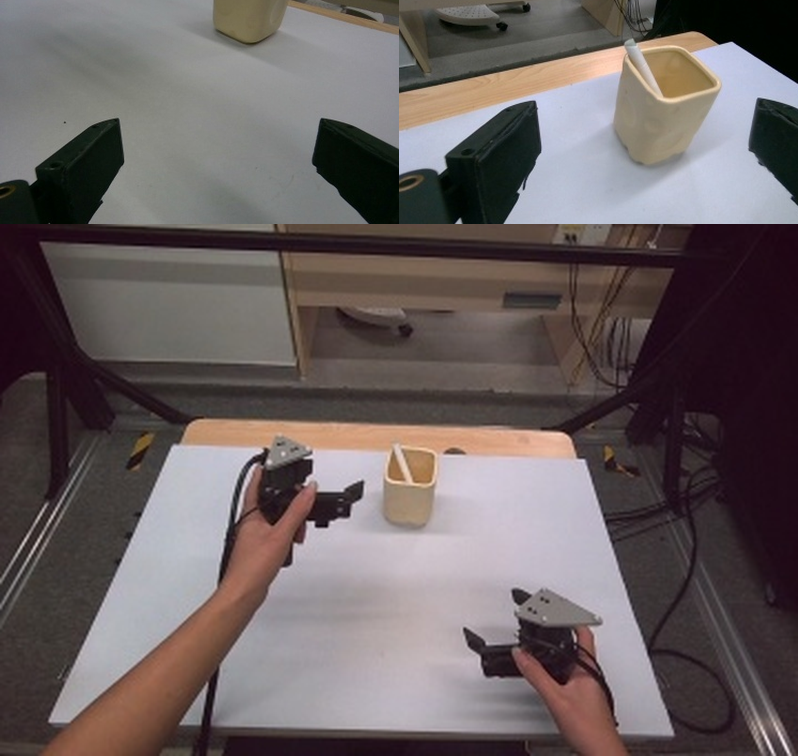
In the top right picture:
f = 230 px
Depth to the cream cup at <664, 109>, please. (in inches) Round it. 8 inches.
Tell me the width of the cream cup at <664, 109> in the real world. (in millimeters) 97 millimeters.
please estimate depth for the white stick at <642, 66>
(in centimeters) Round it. 23 centimeters.
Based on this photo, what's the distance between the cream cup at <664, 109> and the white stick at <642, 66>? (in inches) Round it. 2 inches.
